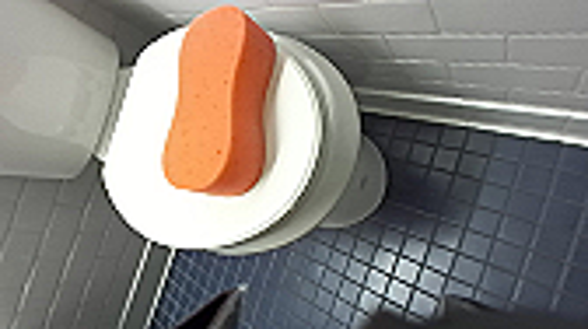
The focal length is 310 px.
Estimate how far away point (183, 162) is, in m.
0.365
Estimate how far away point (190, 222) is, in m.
0.435
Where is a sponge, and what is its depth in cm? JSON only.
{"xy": [222, 99], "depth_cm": 35.0}
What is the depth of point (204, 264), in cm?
104.6
